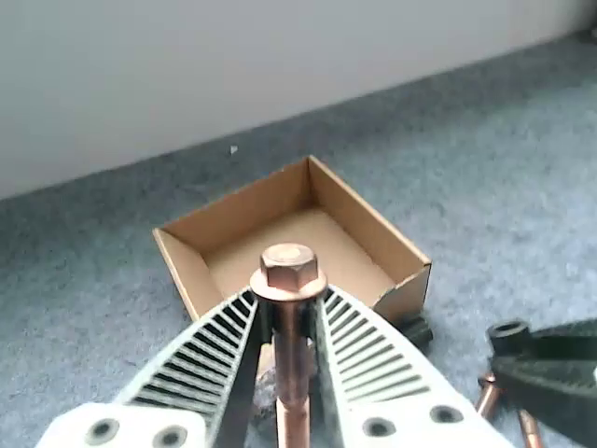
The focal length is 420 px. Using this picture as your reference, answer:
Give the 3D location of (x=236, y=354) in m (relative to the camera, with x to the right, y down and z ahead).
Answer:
(-0.014, 0.030, 0.098)

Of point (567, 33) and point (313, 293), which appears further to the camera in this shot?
point (567, 33)

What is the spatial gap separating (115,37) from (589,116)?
0.484 meters

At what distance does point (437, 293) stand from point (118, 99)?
0.359 meters

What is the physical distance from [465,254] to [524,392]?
191 millimetres

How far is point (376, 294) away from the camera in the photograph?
32.9 centimetres

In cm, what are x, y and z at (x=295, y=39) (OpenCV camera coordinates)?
(-0.3, -19.6, 44.8)

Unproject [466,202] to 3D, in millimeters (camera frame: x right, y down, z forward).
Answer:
(153, -20, 384)

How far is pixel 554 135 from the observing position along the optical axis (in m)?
0.431

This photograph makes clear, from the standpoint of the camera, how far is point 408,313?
1.010 ft

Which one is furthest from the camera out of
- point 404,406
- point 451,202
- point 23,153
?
point 23,153

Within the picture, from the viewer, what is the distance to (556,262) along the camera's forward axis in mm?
332

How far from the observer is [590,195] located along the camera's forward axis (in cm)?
37.3

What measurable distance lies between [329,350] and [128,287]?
31.2cm

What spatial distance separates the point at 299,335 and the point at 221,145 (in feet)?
1.298

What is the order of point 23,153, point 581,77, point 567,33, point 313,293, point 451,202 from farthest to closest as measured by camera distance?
point 567,33, point 581,77, point 23,153, point 451,202, point 313,293

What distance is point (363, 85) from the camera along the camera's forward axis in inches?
20.16

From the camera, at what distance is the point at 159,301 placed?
351mm

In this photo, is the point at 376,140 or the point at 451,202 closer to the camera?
the point at 451,202

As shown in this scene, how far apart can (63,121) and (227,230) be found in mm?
215

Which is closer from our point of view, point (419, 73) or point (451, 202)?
point (451, 202)

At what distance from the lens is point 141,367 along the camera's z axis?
1.027 ft

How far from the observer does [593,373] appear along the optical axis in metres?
0.156
